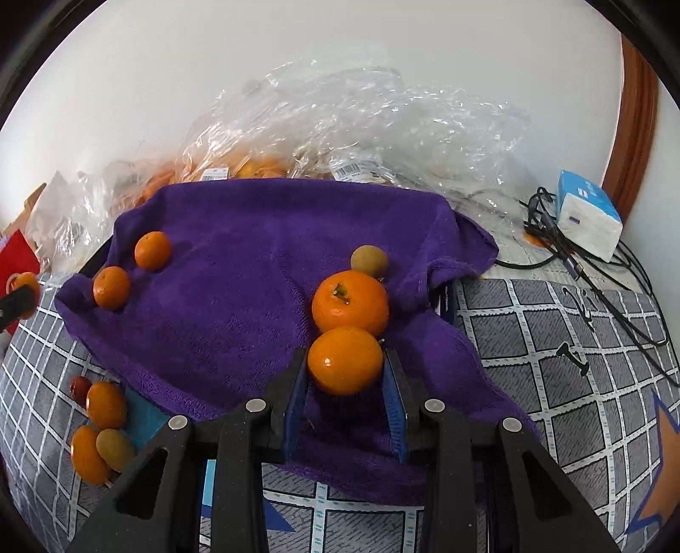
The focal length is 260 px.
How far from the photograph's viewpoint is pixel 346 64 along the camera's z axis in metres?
0.25

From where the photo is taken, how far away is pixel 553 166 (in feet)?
0.93

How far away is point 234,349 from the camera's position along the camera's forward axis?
0.475 feet

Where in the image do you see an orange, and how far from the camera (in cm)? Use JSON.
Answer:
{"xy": [344, 361], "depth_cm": 10.0}

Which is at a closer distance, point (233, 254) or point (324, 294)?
point (324, 294)

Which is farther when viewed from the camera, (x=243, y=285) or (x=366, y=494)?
(x=243, y=285)

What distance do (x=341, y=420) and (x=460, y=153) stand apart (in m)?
0.29

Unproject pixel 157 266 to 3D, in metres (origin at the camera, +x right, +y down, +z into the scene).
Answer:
(-0.166, -0.021, 0.190)

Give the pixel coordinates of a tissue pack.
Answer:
(589, 217)

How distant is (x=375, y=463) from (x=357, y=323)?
6.5cm

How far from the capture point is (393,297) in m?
0.15

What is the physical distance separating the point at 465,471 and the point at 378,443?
0.07m

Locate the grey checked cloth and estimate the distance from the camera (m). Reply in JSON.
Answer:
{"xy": [553, 339], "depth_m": 0.134}

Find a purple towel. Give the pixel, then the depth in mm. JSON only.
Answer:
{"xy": [255, 264], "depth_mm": 194}

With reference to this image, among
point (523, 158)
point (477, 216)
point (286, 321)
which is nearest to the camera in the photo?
point (286, 321)

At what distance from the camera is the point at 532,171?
11.88 inches

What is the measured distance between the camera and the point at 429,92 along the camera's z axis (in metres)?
0.21

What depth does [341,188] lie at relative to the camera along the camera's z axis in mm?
217

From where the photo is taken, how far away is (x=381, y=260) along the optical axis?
170mm

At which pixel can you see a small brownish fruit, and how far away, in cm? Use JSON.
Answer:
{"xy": [368, 263], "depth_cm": 16.9}

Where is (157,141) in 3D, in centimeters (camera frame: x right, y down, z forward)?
(-34.3, -27.3, 33.1)

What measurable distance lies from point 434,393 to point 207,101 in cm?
46.1
